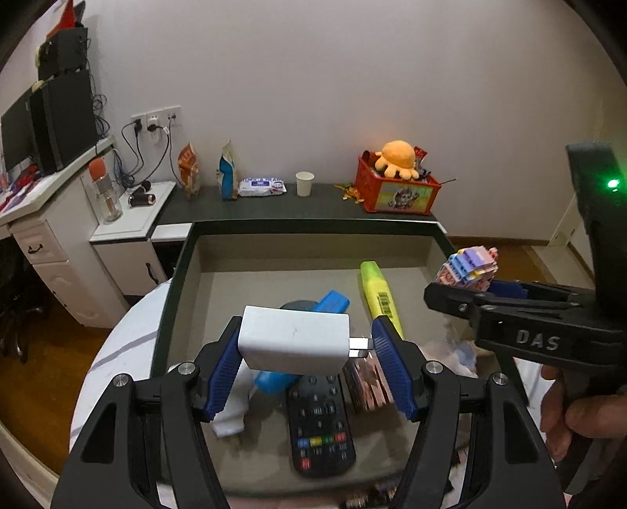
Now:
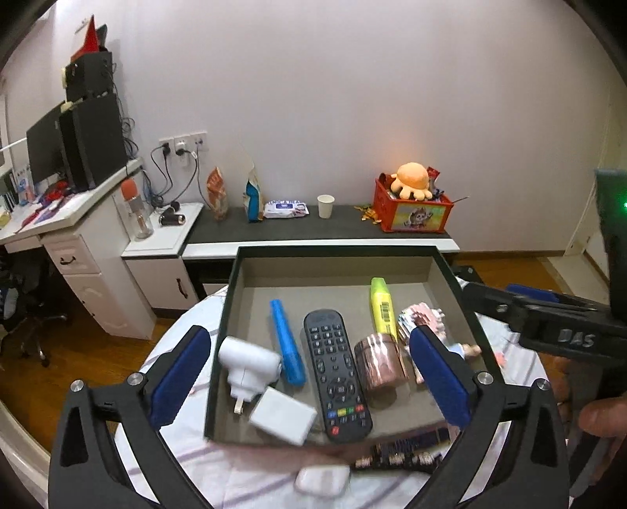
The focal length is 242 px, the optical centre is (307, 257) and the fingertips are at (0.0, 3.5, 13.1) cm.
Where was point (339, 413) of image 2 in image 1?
[312, 442]
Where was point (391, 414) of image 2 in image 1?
[382, 440]
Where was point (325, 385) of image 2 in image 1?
[297, 404]
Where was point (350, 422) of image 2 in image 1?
[327, 454]
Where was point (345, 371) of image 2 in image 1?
[326, 386]
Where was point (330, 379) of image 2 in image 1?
[304, 396]
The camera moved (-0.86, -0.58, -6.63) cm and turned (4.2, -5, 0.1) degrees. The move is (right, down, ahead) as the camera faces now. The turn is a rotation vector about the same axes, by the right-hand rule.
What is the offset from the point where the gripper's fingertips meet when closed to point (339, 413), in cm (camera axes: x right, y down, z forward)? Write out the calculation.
Same point in image 1: (312, 442)
Lens distortion: too large to triangulate
Depth: about 19.1 cm
Right of the camera: about 3.0 cm
Down from the camera: about 14.5 cm
From the fingertips = (right, down, depth) - fingertips = (3.0, 14.5, 19.1) - (0.0, 3.5, 13.1) = (3.0, 11.0, 6.0) cm
Between the fingers? no
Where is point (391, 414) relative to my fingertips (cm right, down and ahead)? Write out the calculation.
Same point in image 1: (382, 440)
Lens distortion: too large to triangulate
Depth: about 19.7 cm
Right of the camera: about 8.5 cm
Down from the camera: about 15.9 cm
From the fingertips = (right, down, depth) - fingertips = (8.5, 15.9, 19.7) - (0.0, 3.5, 13.1) = (8.5, 12.4, 6.6) cm
Between the fingers? no
